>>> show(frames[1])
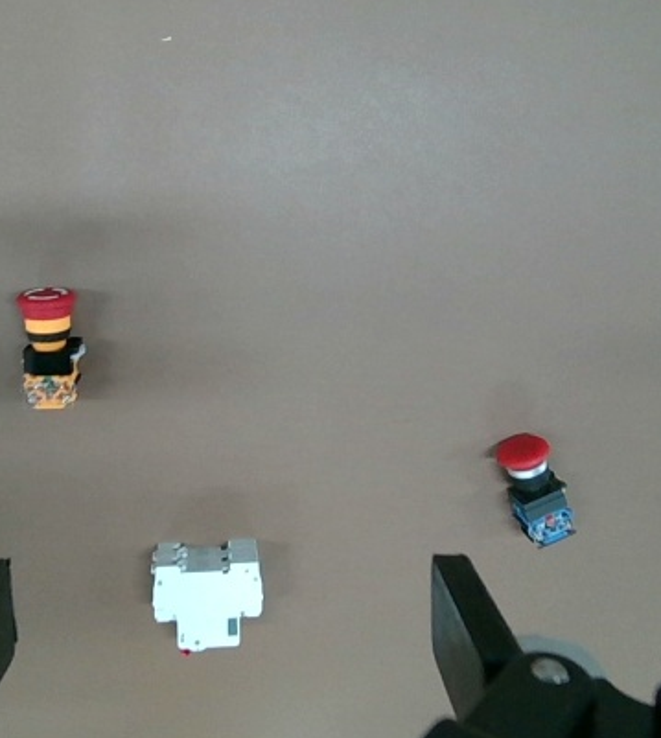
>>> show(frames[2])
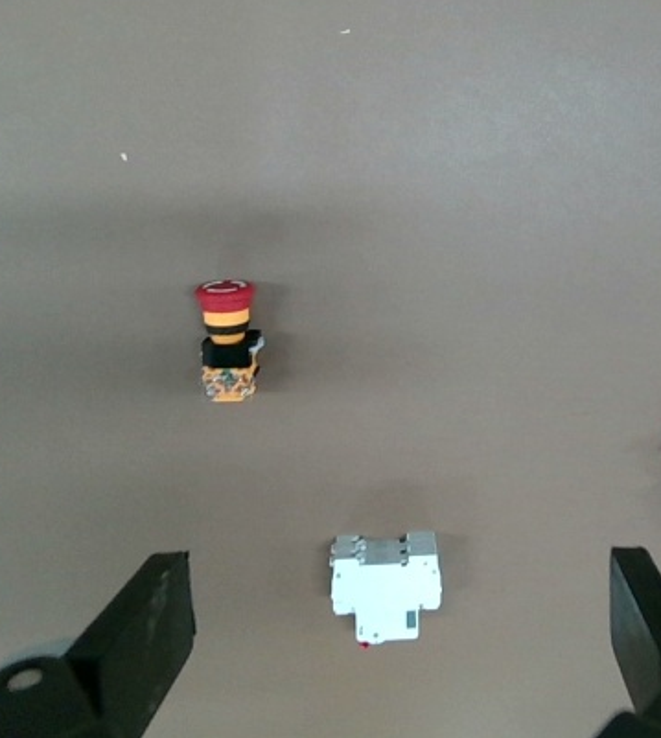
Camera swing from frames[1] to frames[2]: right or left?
left
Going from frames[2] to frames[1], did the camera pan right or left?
right
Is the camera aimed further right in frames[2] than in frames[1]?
no
